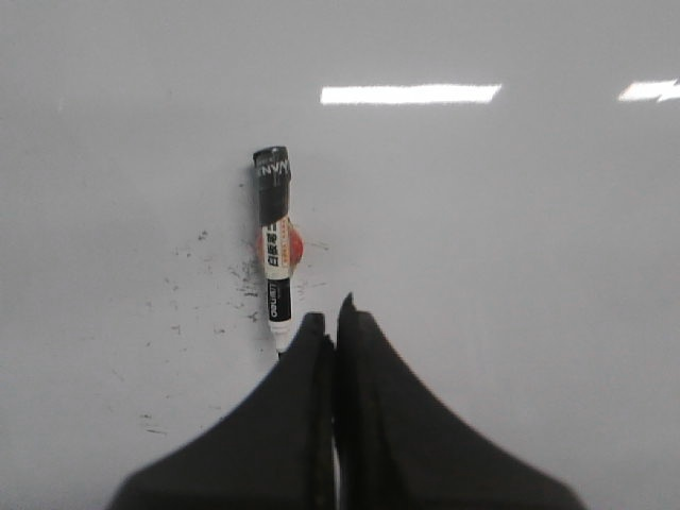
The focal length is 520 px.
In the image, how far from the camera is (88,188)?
319mm

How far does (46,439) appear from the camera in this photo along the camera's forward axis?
355 mm

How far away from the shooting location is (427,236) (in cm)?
34.9

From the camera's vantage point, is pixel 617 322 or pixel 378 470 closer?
pixel 378 470

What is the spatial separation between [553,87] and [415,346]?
194mm

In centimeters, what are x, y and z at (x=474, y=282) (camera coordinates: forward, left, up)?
(36.0, -9.2, -3.5)

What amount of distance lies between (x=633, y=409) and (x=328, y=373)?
0.38 metres

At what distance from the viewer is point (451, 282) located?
0.36 meters

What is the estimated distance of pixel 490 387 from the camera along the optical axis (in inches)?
14.99

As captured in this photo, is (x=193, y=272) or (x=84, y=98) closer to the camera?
(x=84, y=98)

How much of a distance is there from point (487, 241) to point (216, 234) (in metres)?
0.18

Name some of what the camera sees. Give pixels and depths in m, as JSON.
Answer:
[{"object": "black-and-white marker", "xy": [276, 249], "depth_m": 0.314}]

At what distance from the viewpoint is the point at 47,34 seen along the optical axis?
29.6cm

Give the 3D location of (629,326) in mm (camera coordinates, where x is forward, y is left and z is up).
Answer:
(380, -209, -69)

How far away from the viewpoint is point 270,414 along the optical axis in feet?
0.25

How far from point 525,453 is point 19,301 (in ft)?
1.21

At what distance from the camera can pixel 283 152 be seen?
30.5 cm
